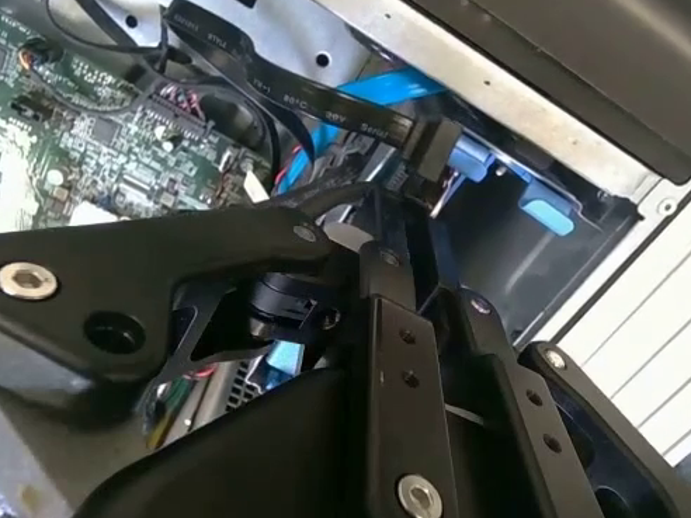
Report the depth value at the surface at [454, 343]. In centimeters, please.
11.4 centimeters
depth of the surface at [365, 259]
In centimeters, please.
12.0 centimeters
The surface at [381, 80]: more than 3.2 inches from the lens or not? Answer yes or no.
yes
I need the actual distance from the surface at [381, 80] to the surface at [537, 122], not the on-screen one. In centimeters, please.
4.1 centimeters
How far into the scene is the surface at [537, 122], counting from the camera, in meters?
0.136 meters
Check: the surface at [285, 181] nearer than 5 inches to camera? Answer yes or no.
no
